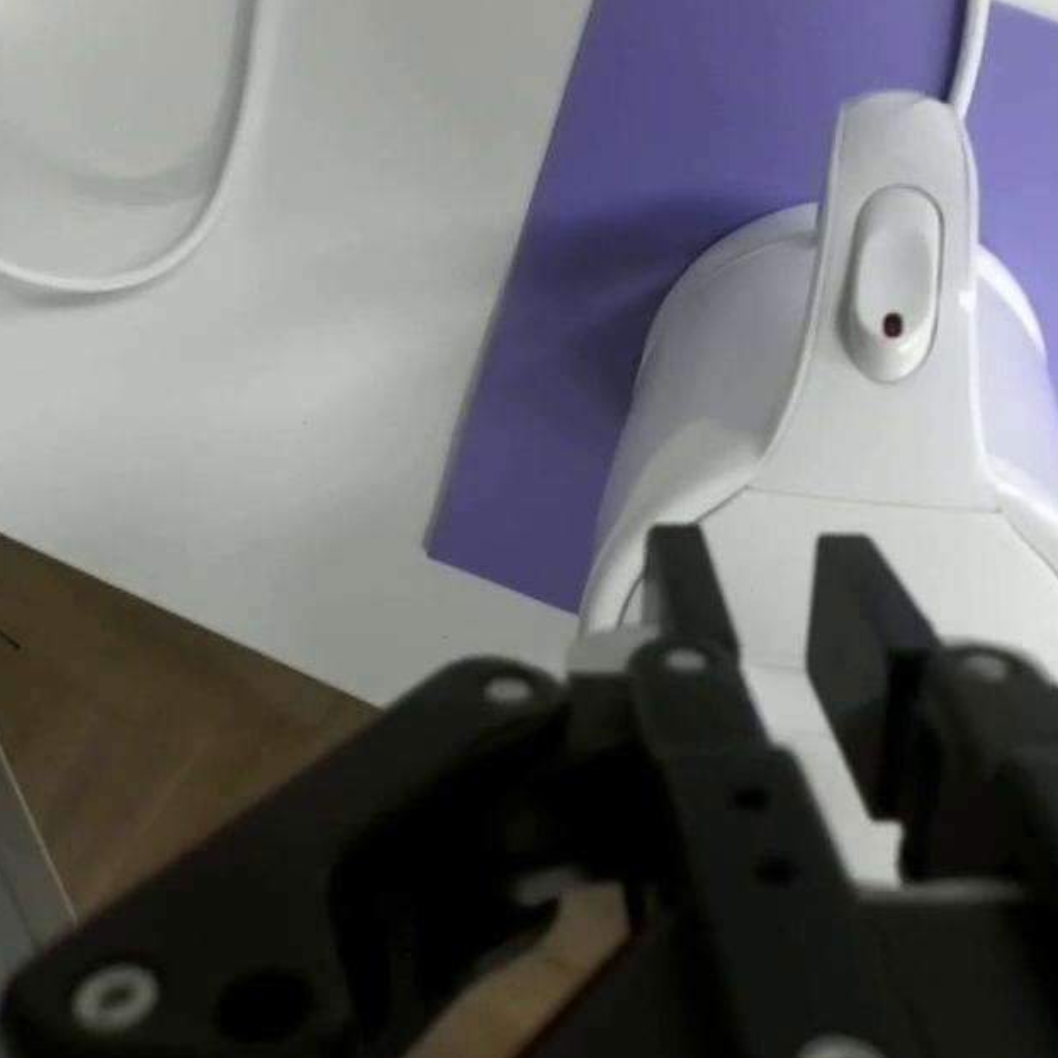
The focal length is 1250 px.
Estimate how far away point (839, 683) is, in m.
0.158
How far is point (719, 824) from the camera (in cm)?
9.4
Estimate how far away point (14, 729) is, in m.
1.685
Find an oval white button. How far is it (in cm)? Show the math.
Position in the image: (895, 267)
Opposite edges: (888, 381), (900, 188)
Span in pixels = sqrt((900 - 888)**2 + (381 - 188)**2) = 193 px
Actual span ~ 4.1 cm
Depth = focal length * actual span / span in pixels = 1250 * 4.1 / 193 = 26.6 cm
